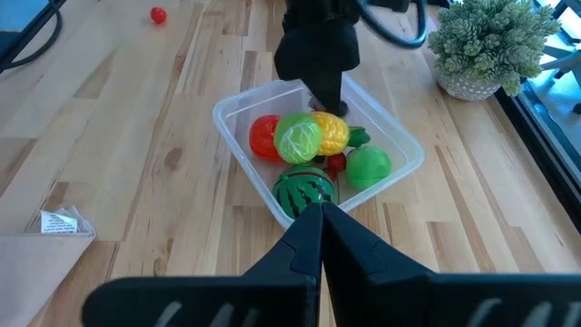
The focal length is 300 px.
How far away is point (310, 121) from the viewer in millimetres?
291

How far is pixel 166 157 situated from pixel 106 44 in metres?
0.276

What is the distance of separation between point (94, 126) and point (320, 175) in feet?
0.989

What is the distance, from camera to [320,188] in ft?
0.910

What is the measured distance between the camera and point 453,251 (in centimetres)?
32.7

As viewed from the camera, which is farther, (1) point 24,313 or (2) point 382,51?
(2) point 382,51

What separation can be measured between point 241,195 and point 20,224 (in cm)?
22.1

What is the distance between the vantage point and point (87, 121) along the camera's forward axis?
380mm

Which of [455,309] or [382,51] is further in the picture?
[382,51]

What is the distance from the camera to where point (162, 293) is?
1.37 inches

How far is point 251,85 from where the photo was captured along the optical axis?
0.458 m

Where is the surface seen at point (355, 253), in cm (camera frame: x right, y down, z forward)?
(1.4, 2.0, 6.7)

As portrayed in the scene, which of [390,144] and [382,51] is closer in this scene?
[390,144]

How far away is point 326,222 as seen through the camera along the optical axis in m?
0.087

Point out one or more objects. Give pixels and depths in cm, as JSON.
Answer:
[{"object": "red fruit", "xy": [264, 137], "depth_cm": 34.1}, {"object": "green fruit", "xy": [369, 167], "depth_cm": 32.3}, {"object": "striped melon", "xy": [304, 192], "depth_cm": 27.2}, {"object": "pale green ball", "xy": [300, 139], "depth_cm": 28.4}]

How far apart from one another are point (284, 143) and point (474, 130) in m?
0.334

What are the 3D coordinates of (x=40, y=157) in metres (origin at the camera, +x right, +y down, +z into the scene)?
(-0.295, -0.009, 0.340)

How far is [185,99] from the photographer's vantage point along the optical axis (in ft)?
1.391
